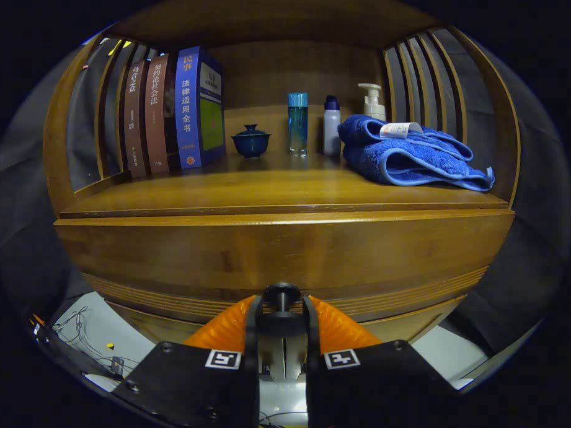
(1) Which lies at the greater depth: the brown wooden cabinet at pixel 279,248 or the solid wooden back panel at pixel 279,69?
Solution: The solid wooden back panel
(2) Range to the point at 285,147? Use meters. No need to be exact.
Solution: 0.47 meters
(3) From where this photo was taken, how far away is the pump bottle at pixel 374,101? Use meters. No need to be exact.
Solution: 0.32 meters
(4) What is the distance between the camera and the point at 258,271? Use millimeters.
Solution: 128 millimeters
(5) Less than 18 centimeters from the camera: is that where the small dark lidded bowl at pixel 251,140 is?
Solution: No
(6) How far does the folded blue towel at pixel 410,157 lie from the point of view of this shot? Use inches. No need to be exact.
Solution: 6 inches
